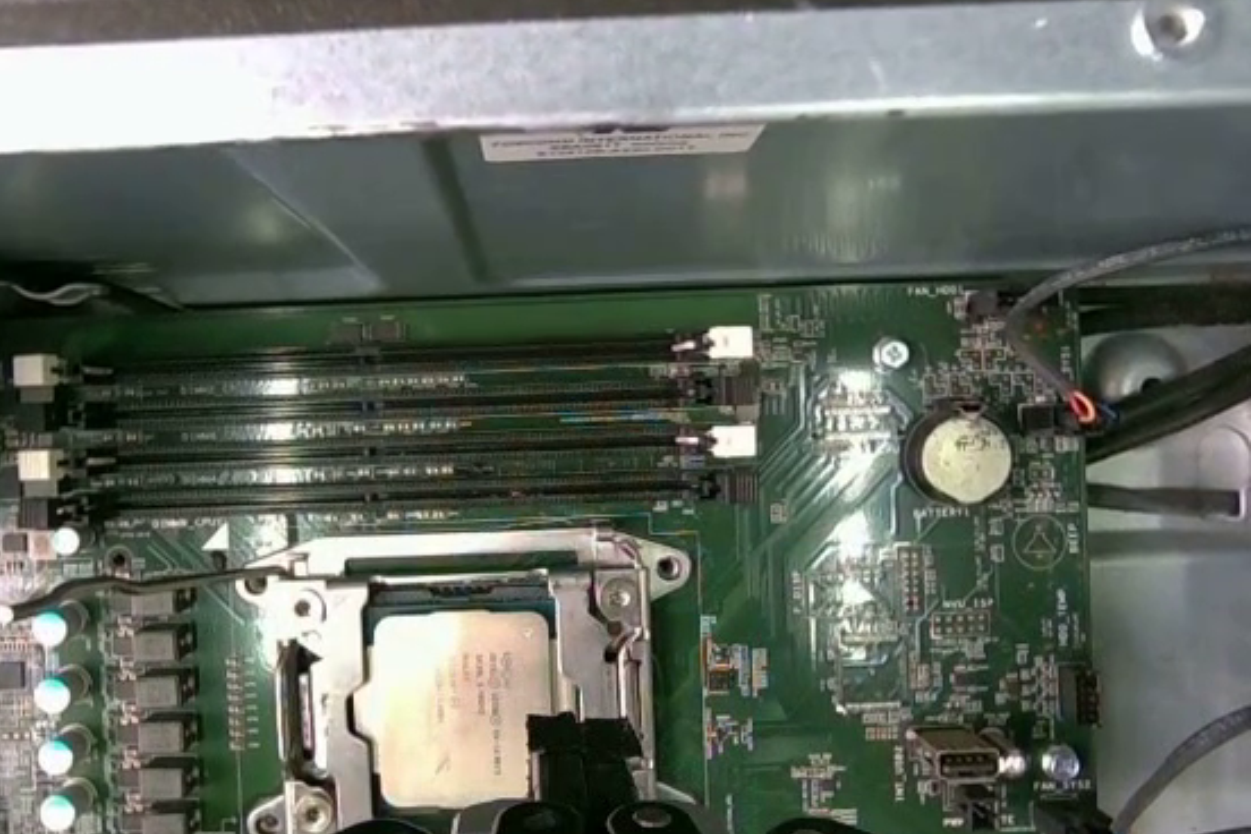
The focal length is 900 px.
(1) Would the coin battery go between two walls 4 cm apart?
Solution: yes
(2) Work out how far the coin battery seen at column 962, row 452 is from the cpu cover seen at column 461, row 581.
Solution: 11.5 cm
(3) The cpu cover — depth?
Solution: 20.1 cm
